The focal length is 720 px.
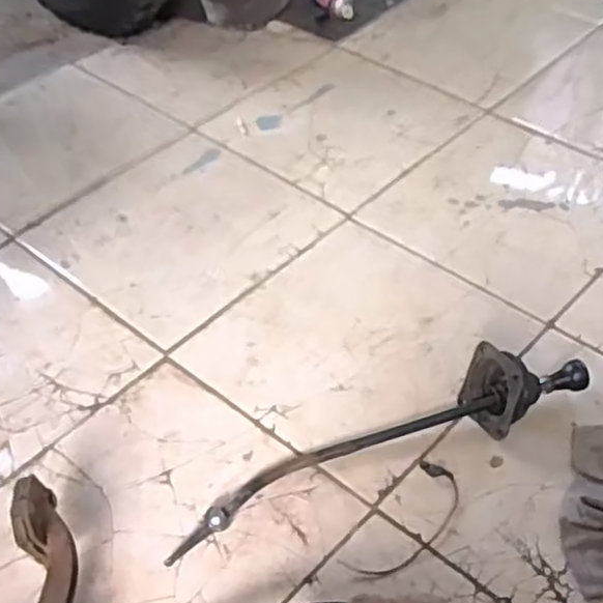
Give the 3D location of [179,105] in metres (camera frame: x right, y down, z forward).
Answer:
(-0.215, -0.345, 1.465)

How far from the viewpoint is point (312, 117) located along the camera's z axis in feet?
4.637

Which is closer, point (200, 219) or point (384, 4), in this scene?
point (200, 219)

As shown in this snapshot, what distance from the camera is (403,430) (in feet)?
3.042

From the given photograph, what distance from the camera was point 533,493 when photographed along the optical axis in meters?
0.841

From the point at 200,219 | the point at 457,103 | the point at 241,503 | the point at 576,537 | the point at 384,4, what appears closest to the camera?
the point at 576,537

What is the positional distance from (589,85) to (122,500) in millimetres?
1147

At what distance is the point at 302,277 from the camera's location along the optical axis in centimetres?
115.1

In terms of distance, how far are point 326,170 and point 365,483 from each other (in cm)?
62.5

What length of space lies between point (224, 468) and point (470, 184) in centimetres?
66.3

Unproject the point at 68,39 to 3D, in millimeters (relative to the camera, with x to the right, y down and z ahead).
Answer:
(-461, -509, 1667)

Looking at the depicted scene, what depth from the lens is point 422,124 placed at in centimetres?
138.3

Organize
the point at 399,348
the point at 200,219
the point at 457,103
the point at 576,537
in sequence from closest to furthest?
the point at 576,537
the point at 399,348
the point at 200,219
the point at 457,103

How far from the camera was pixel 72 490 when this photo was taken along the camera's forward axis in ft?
3.036

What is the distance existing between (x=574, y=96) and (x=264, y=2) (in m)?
0.659

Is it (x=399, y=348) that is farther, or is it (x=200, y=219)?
(x=200, y=219)

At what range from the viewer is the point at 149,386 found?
1.027m

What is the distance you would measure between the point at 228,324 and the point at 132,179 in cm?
37.1

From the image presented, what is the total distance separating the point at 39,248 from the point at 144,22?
553 mm

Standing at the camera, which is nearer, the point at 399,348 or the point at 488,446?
the point at 488,446

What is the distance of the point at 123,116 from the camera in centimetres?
144.6

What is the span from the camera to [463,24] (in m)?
1.594

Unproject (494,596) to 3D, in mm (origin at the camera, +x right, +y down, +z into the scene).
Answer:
(221, 336, 758)
